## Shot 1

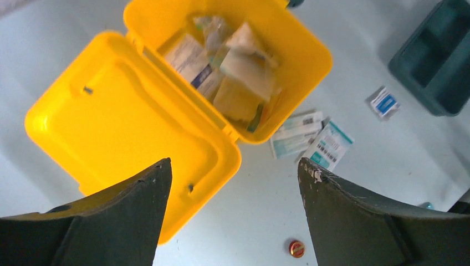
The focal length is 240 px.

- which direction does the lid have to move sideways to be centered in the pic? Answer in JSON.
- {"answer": "right"}
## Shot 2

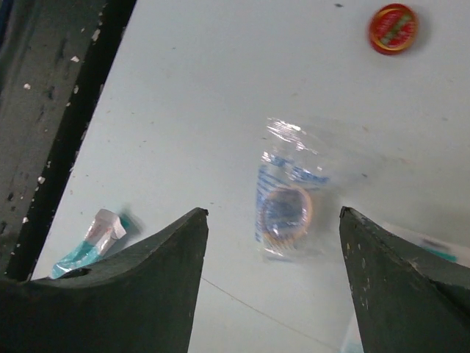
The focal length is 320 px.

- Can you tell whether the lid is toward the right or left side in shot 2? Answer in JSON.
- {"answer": "right"}
